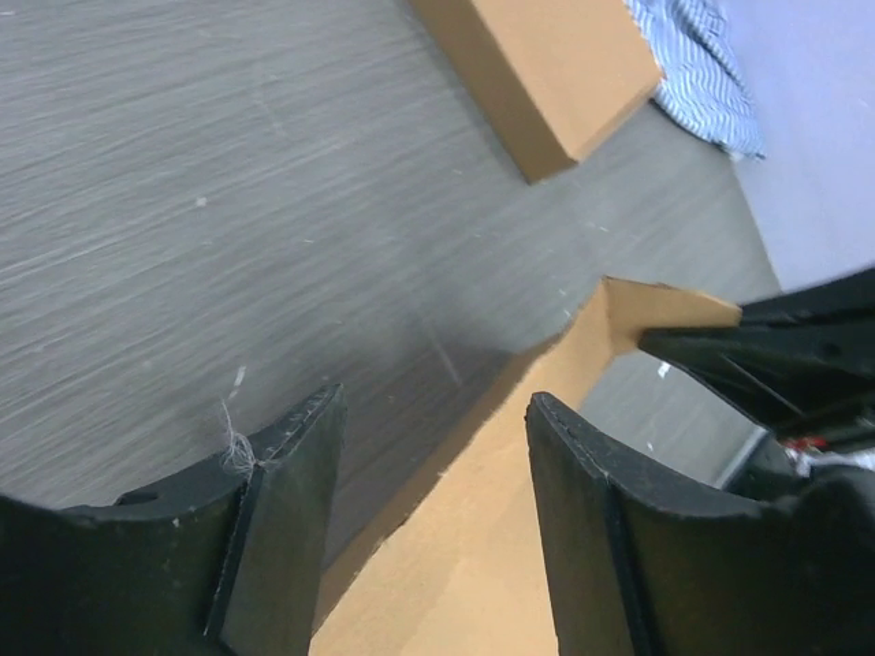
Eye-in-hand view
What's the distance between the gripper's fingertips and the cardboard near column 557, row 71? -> Around 0.406 m to the cardboard near column 557, row 71.
